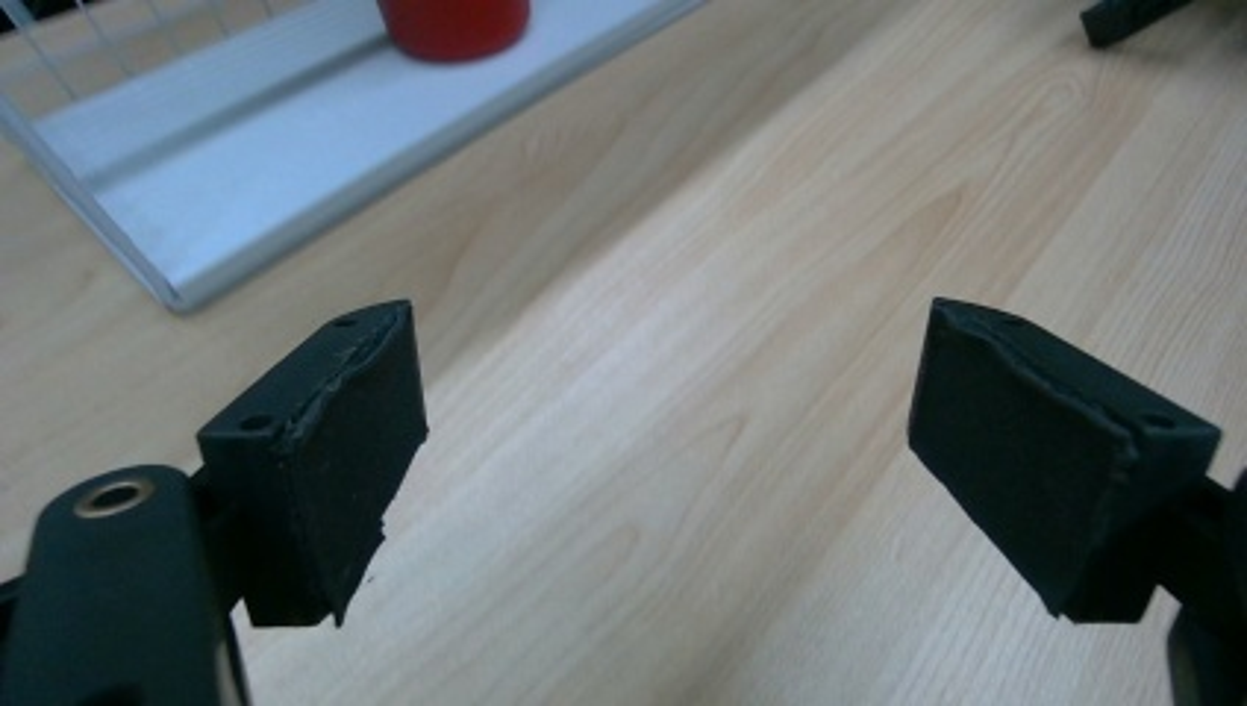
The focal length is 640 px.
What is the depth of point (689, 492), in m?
0.19
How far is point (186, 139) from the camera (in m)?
0.28
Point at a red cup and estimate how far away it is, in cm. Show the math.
Location: (460, 39)
Edges: (389, 30), (522, 30)
Apparent span = 522 - 389 = 133 px
Real span ≈ 6.2 cm
Distance from the camera = focal length * real span / apparent span = 640 * 6.2 / 133 = 29.8 cm
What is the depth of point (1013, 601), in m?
0.17
